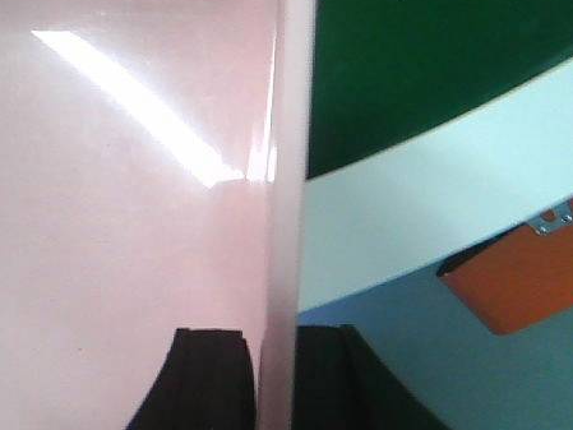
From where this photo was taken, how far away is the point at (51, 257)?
Approx. 18.8 cm.

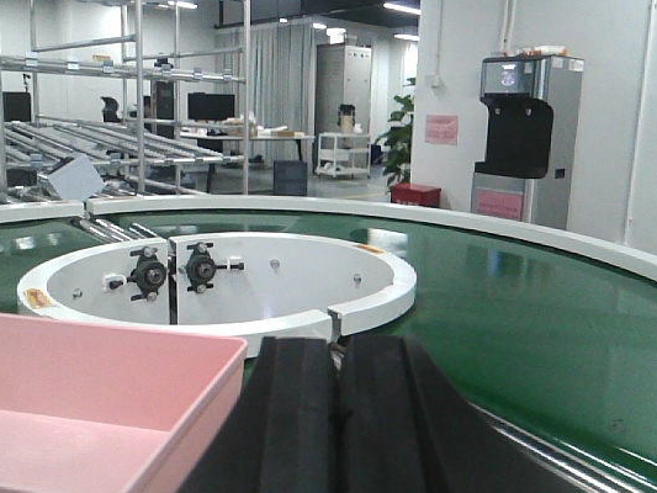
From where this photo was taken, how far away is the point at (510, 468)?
Approx. 8.1 cm.

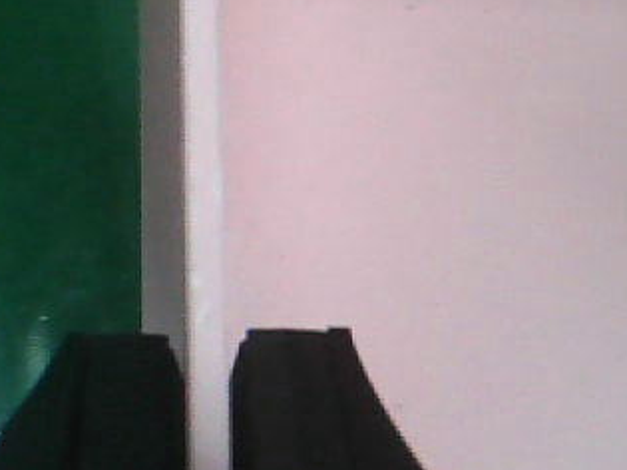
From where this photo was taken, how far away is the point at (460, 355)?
Approx. 22.3 cm.

